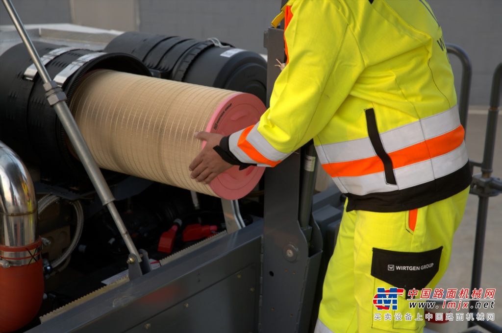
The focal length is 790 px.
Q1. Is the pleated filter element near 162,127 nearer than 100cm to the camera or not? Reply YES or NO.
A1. NO

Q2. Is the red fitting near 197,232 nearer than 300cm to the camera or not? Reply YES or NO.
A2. YES

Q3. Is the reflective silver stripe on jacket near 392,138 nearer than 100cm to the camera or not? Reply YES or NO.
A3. NO

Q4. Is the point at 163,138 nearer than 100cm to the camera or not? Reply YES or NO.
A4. NO

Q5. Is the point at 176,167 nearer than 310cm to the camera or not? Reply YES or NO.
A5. YES

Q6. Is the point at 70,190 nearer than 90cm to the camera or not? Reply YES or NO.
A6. NO

